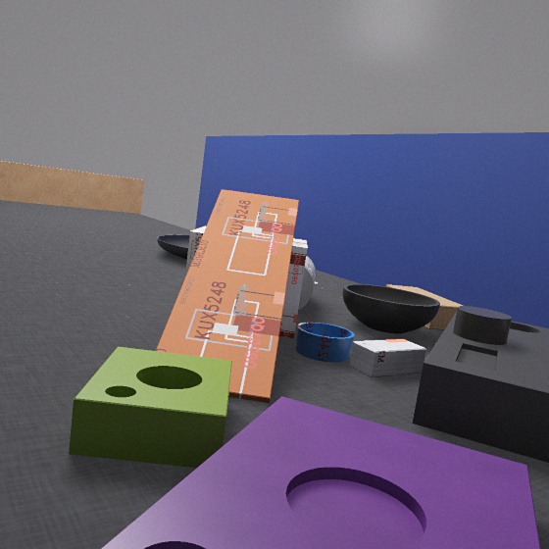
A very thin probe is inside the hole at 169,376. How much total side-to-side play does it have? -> 1.3 inches
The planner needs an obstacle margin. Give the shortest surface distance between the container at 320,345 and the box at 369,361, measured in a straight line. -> 0.3 inches
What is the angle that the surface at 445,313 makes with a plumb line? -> 0°
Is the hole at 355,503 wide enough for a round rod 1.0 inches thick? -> yes
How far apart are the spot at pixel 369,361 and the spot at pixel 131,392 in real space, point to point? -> 8.1 inches
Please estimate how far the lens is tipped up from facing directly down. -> 81°
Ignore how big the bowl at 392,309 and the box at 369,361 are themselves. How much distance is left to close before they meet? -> 3.0 inches
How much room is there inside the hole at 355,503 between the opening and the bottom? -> 0.2 inches
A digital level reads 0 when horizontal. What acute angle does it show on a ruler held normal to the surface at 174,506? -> 90°
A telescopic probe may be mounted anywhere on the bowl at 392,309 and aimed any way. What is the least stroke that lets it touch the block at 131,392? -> 9.8 inches
